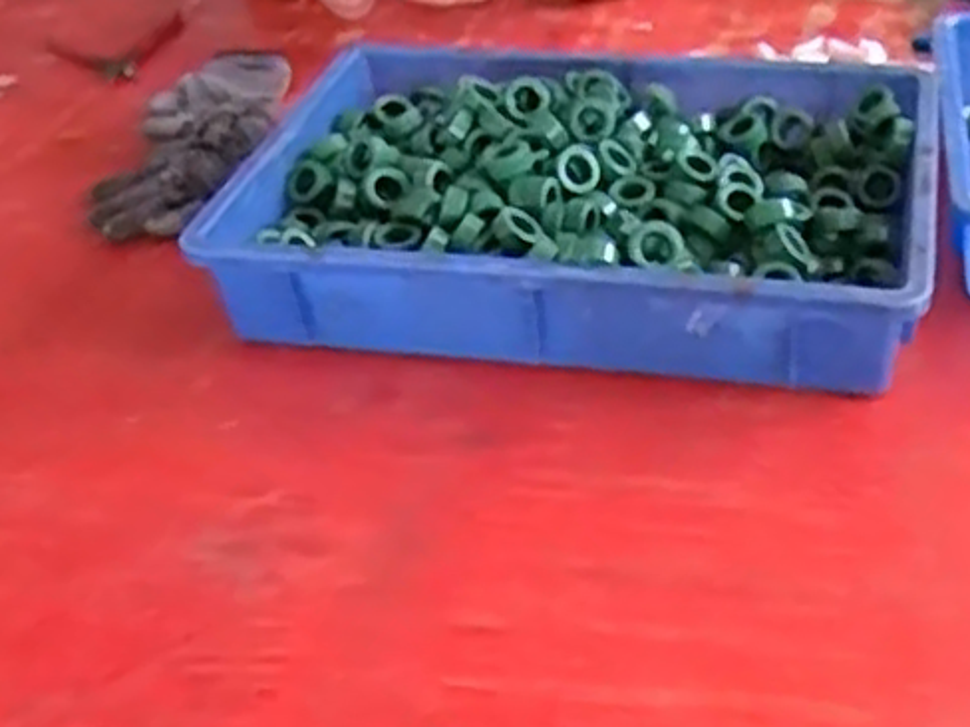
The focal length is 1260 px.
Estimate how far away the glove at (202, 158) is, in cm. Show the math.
Opposite edges: (272, 51), (105, 238)
True size ≈ 19.4 cm
Apparent size = sqrt((272 - 105)^2 + (238 - 51)^2) = 251 px
Distance from the camera = focal length * true size / apparent size = 1260 * 19.4 / 251 = 97.4 cm
